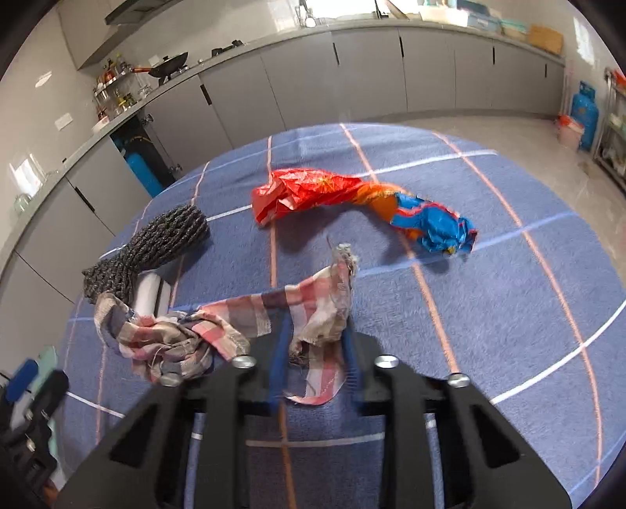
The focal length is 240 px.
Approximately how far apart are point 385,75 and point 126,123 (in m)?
1.731

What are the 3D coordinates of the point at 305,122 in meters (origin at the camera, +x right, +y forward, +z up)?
(-0.050, 1.409, 0.887)

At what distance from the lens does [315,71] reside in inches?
44.30

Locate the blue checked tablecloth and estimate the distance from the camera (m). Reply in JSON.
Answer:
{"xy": [488, 293], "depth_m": 0.112}

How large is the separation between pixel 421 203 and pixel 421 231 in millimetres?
17

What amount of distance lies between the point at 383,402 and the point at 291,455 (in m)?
0.069

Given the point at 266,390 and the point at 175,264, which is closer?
the point at 266,390

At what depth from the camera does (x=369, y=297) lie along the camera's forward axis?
135 mm

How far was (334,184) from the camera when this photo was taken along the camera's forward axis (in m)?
0.157

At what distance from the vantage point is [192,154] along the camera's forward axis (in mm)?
1417

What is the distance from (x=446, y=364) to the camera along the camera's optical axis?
100 mm

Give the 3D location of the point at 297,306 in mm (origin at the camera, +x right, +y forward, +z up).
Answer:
(-8, 124, -25)

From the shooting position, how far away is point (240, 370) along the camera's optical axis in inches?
2.78

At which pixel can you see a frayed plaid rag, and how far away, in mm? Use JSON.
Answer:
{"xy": [242, 322], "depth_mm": 130}

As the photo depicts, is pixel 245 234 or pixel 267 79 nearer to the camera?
pixel 245 234

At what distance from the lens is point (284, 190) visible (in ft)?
0.472

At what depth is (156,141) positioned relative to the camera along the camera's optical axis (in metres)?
1.264

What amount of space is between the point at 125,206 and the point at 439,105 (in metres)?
2.099

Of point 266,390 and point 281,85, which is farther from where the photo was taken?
point 281,85
